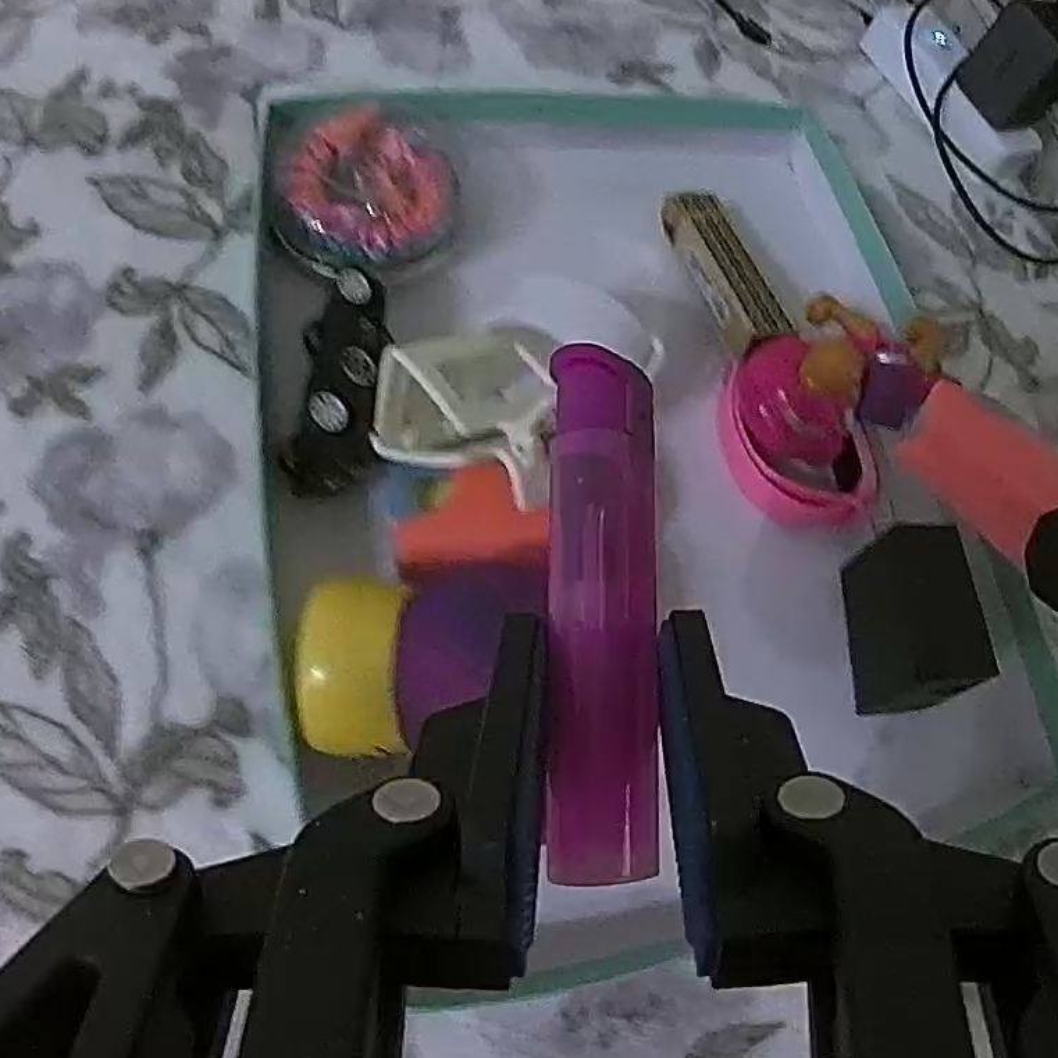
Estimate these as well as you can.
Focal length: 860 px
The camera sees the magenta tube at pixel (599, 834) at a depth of 0.11 metres.
